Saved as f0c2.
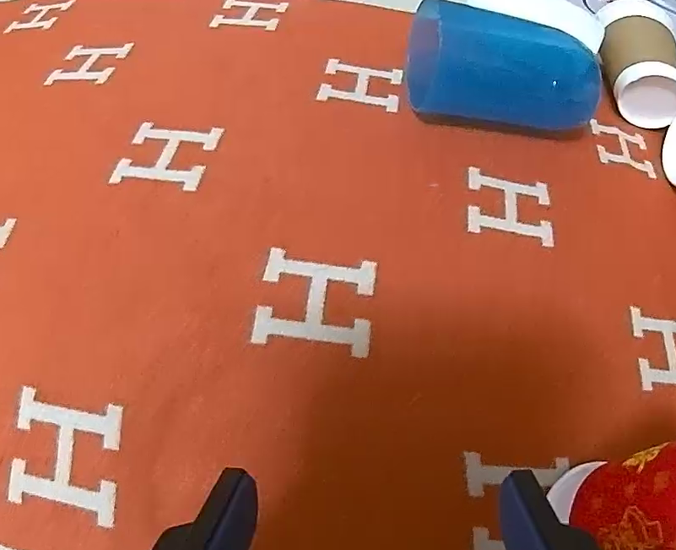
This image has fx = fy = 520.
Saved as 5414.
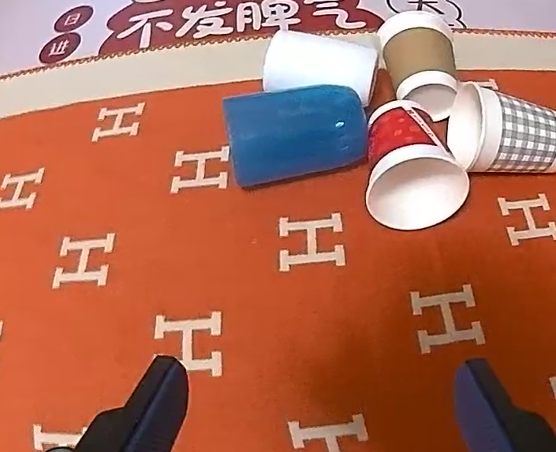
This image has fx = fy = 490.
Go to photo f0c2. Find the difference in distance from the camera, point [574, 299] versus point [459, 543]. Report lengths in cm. Along the viewing axis, point [574, 299] lies beyond point [459, 543] by 6.6 centimetres.
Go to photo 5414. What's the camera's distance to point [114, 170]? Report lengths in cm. As far as I can tell, point [114, 170] is 41.6 centimetres from the camera.
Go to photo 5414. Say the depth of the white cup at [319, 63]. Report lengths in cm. From where the picture was taken, the white cup at [319, 63] is about 39.7 centimetres away.
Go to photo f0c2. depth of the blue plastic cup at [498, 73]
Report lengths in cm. The depth of the blue plastic cup at [498, 73] is 25.5 centimetres.
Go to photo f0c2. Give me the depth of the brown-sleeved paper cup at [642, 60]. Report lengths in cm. As far as I can tell, the brown-sleeved paper cup at [642, 60] is 29.3 centimetres from the camera.
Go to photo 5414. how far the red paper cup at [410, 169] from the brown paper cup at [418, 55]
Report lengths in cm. The red paper cup at [410, 169] and the brown paper cup at [418, 55] are 13.4 centimetres apart.
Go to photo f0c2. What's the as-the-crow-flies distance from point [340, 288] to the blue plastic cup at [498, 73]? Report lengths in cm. The distance separating point [340, 288] and the blue plastic cup at [498, 73] is roughly 14.5 centimetres.
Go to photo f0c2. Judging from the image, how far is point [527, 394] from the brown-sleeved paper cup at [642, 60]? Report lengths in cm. The real-world distance between point [527, 394] and the brown-sleeved paper cup at [642, 60] is approximately 25.7 centimetres.
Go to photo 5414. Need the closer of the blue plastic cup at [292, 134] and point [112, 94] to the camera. Depth-wise, of the blue plastic cup at [292, 134] and point [112, 94], the nearer is the blue plastic cup at [292, 134].
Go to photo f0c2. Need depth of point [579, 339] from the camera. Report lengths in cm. The distance from the camera to point [579, 339] is 22.1 centimetres.
